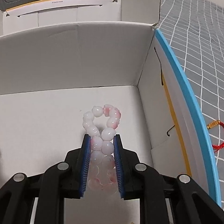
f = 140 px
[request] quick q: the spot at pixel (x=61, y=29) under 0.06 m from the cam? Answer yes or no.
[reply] No.
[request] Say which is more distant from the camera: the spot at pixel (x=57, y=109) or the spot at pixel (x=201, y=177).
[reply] The spot at pixel (x=57, y=109).
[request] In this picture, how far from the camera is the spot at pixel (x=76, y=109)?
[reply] Approximately 0.220 m.
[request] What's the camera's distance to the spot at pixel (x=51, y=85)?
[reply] Approximately 0.221 m.
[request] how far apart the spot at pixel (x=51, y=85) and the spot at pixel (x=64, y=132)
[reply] Approximately 0.081 m.
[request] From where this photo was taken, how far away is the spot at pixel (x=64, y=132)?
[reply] Approximately 0.202 m.
